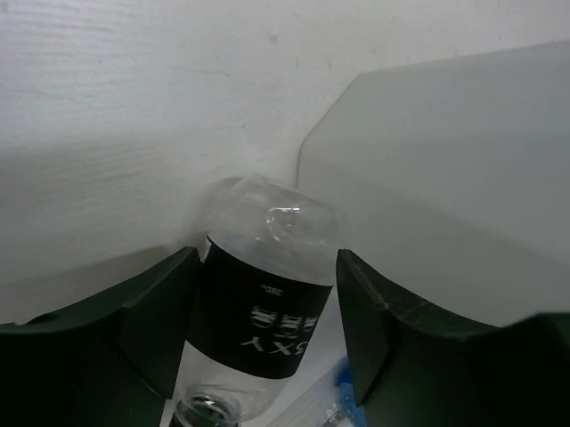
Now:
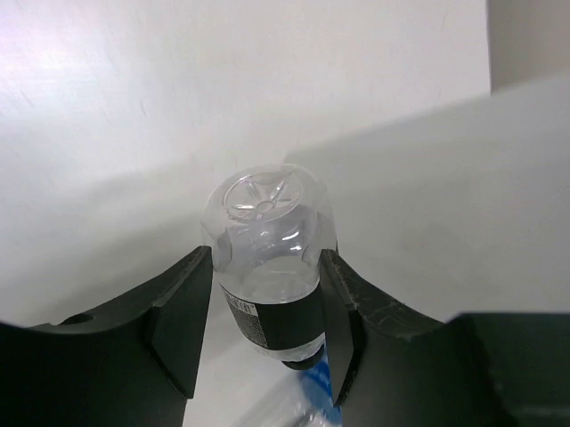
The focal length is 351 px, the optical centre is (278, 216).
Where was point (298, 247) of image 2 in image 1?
moved
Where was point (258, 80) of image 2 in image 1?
out of view
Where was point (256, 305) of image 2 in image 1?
moved
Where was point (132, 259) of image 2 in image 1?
[155, 212]
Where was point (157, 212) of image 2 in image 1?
[206, 138]
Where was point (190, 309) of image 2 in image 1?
on the gripper
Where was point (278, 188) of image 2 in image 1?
moved
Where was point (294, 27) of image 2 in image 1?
out of view
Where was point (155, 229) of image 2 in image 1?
[199, 166]
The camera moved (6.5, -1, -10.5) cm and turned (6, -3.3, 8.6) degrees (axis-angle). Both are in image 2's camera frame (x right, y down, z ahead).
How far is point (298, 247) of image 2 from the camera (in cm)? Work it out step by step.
Match in image 1: it moved, so can't triangulate
Depth by eye ≈ 15.3 cm
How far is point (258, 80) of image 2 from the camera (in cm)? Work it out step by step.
Match in image 1: out of view, so can't triangulate
Depth by eye ≈ 30.6 cm
